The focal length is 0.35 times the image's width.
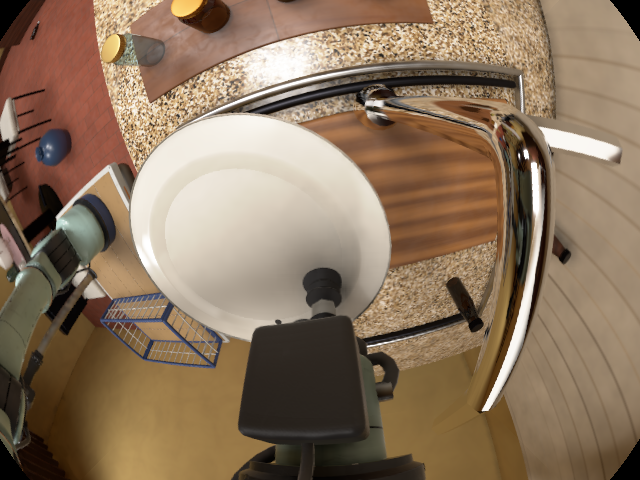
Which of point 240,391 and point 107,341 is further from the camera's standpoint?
point 107,341

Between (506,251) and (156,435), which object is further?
(156,435)

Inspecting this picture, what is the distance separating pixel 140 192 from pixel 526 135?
0.636ft

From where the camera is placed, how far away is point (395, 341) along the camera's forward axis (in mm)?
751

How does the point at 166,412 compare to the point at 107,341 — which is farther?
the point at 107,341

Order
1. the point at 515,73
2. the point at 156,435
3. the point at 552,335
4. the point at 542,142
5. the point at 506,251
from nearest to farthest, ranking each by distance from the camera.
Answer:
1. the point at 542,142
2. the point at 506,251
3. the point at 515,73
4. the point at 552,335
5. the point at 156,435

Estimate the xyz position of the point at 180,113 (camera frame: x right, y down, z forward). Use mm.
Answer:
(-276, -250, 341)

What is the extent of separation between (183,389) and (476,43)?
3.00 meters

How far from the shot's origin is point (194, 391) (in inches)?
66.36

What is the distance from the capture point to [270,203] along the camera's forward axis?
10.5 centimetres

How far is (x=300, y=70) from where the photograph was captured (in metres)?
0.32

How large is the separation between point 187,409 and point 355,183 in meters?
2.56

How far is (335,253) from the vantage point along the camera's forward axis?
12.1 cm

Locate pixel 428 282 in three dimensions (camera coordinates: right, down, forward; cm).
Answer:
(32.1, 12.6, 61.1)

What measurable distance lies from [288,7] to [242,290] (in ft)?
1.45

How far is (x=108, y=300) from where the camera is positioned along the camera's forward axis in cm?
218.3

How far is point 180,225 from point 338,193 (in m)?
0.09

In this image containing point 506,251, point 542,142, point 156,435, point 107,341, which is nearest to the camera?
point 542,142

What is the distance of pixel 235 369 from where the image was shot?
187.0 cm

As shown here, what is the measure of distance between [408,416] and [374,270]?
177.7cm

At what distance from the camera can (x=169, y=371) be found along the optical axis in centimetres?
190.6

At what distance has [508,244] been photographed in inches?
3.49

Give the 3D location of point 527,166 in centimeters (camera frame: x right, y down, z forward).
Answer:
(9.2, -3.3, 6.7)
